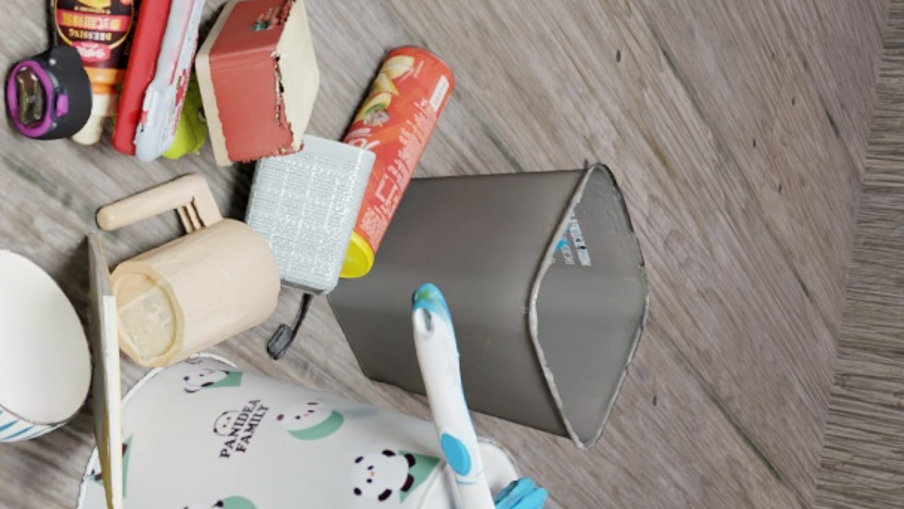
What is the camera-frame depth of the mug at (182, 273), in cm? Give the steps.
Opposite edges: (117, 331), (278, 268)
Actual span across the line of sight ~ 12.5 cm
Span in the image = sqrt((278 - 117)**2 + (331 - 268)**2) = 173 px
Focal length ~ 1370 px
Distance from the camera = focal length * actual span / span in the image = 1370 * 12.5 / 173 = 99.0 cm
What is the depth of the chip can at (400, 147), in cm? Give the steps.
Opposite edges: (438, 57), (340, 277)
Actual span across the line of sight ~ 21.1 cm
Span in the image = sqrt((438 - 340)**2 + (277 - 57)**2) = 241 px
Distance from the camera = focal length * actual span / span in the image = 1370 * 21.1 / 241 = 119.9 cm
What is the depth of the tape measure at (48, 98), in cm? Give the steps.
Opposite edges: (52, 47), (52, 140)
Actual span across the line of sight ~ 6.0 cm
Span in the image = 140 - 47 = 93 px
Distance from the camera = focal length * actual span / span in the image = 1370 * 6.0 / 93 = 88.4 cm
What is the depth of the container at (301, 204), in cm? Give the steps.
Opposite edges: (327, 138), (282, 283)
Actual span across the line of sight ~ 11.9 cm
Span in the image = sqrt((327 - 282)**2 + (283 - 138)**2) = 152 px
Distance from the camera = focal length * actual span / span in the image = 1370 * 11.9 / 152 = 107.3 cm
